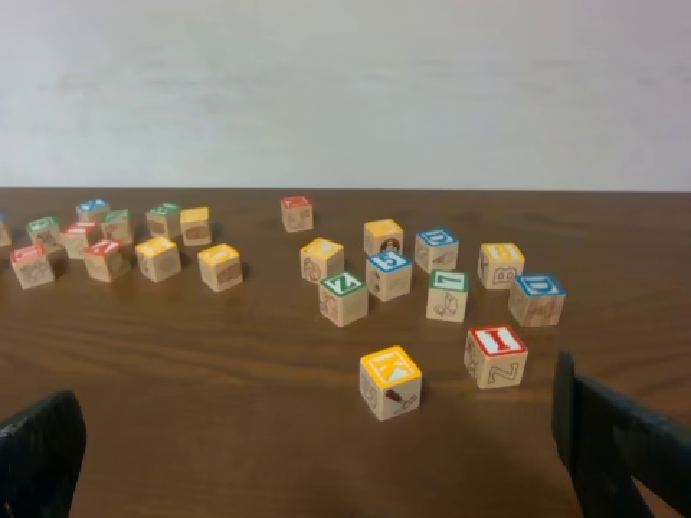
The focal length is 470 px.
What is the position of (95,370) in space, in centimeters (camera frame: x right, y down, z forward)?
(-18.9, 8.5, 33.9)

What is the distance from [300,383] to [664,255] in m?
0.384

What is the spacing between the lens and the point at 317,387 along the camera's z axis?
32.8 cm

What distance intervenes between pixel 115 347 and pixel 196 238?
164mm

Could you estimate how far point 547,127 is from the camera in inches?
22.58

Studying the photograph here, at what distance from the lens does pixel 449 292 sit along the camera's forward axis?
377 millimetres

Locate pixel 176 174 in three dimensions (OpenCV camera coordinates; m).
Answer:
(-0.235, -0.117, 0.630)

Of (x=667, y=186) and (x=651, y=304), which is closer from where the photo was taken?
(x=651, y=304)

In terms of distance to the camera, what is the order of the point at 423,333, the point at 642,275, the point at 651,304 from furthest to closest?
the point at 642,275 → the point at 651,304 → the point at 423,333

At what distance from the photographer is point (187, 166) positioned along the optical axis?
2.044 feet

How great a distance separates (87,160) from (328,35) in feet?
1.230

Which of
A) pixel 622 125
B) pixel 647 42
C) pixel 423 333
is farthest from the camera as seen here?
pixel 622 125

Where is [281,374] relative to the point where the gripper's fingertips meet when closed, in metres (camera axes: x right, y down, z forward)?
(-0.039, 0.050, 0.243)

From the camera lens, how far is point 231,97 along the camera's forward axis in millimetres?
574

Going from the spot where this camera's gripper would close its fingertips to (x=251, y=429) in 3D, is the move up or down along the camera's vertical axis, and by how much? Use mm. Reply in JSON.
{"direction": "down", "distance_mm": 75}

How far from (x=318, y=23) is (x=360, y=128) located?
0.130 m

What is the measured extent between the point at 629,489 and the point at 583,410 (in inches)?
0.55

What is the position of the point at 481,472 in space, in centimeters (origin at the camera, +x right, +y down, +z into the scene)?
(7.7, 12.3, 27.4)

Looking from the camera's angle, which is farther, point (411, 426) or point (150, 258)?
point (150, 258)

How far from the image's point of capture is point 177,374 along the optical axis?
33.7cm

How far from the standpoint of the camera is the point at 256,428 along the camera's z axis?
0.978 feet

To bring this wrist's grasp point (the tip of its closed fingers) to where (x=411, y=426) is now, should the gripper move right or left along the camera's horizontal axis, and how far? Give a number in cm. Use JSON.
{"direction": "right", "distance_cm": 4.9}

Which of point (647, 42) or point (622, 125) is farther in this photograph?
point (622, 125)

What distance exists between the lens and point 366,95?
0.566 m

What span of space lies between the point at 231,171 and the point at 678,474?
61.0 cm

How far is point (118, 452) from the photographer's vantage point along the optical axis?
28.0 centimetres

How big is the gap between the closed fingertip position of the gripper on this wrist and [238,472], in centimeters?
20.6
